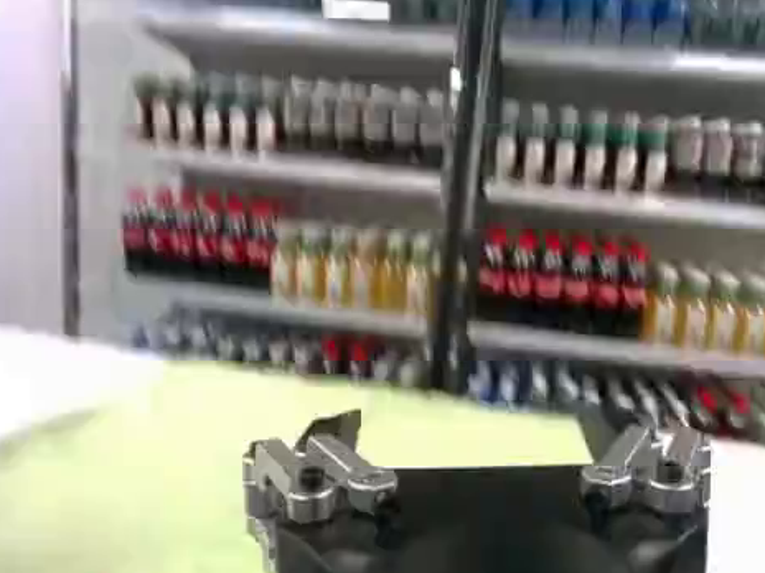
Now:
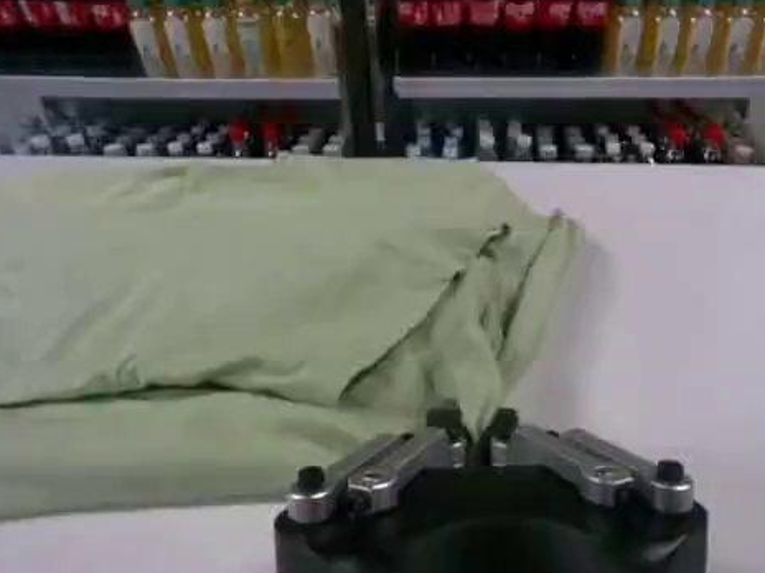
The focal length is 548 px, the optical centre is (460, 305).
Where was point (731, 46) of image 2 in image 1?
[750, 336]
